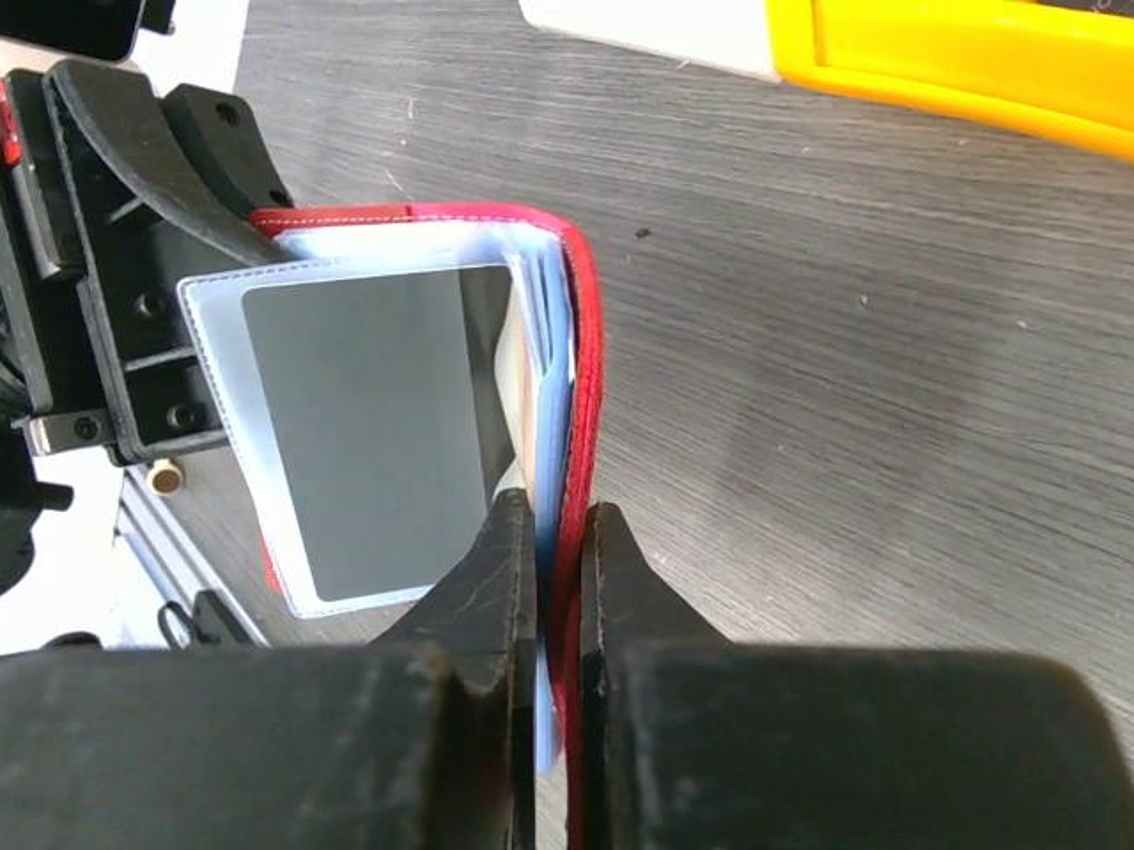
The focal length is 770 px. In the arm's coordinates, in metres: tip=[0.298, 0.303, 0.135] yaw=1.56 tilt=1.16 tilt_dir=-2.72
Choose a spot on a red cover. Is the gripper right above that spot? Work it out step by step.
Red cover: pixel (271, 220)
Spot straight below the gripper: (843, 512)
Gap right in the image ~ -0.076 m
Gap up in the image ~ 0.072 m
Image right, in the arm's axes = (cos(yaw), sin(yaw)) = (cos(1.56), sin(1.56)) = (0.011, 1.000)
Image up, in the arm's axes = (-sin(yaw), cos(yaw)) = (-1.000, 0.011)
Move = gap right * image right + gap up * image up = -0.076 * (0.011, 1.000) + 0.072 * (-1.000, 0.011) = (-0.073, -0.075) m
Goal = tip + move = (0.298, 0.303) + (-0.073, -0.075) = (0.225, 0.228) m
Distance to move = sqrt((-0.073)**2 + (-0.075)**2) = 0.105 m
Lined up (within 0.02 m)? 0.105 >= 0.02, so no
